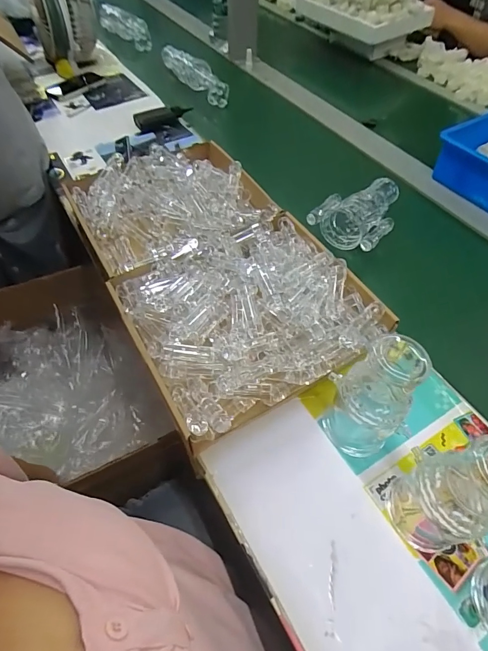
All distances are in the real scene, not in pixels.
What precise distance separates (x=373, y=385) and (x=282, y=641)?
338 mm

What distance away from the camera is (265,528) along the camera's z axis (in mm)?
423

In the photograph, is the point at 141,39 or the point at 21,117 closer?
the point at 21,117

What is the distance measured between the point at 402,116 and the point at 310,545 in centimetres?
132.6

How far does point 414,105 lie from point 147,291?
1137 millimetres

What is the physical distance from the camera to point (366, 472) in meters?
0.448

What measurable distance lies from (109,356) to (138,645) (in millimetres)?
595

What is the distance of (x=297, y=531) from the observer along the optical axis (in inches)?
16.48

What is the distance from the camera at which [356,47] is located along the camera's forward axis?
1.226 metres

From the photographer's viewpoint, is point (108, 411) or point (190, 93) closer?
point (108, 411)

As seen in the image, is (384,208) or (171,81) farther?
(171,81)

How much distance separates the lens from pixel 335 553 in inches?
15.86

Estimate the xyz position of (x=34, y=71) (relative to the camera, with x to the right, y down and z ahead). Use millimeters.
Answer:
(-589, -715, 1072)

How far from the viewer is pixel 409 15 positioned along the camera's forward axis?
109.0 cm

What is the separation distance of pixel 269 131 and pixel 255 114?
0.065m

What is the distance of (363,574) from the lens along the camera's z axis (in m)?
0.391

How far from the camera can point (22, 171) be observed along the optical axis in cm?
77.2

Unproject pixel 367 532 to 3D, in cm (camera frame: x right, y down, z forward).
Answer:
(13.3, 22.4, 41.2)

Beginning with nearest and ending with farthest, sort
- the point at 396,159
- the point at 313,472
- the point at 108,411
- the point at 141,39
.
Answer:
the point at 313,472 < the point at 108,411 < the point at 396,159 < the point at 141,39

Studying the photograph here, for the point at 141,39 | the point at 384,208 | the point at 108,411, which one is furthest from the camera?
the point at 141,39

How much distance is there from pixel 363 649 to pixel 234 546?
0.211 m

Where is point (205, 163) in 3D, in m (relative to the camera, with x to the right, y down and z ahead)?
(-0.072, -0.302, 0.712)

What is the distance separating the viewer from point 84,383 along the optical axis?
76.2 cm
